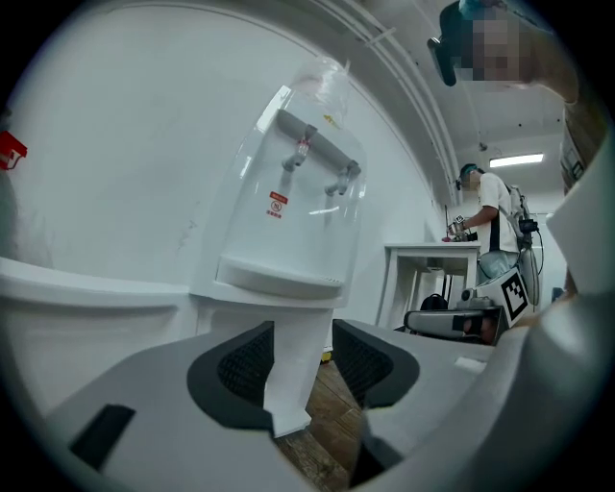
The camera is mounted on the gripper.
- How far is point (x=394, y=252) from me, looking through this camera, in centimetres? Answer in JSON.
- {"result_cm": 95.4}
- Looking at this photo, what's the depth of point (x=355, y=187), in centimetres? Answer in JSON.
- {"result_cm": 35.4}
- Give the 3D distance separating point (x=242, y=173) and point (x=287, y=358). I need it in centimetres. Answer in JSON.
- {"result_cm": 42.4}
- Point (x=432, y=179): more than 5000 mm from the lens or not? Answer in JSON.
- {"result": false}
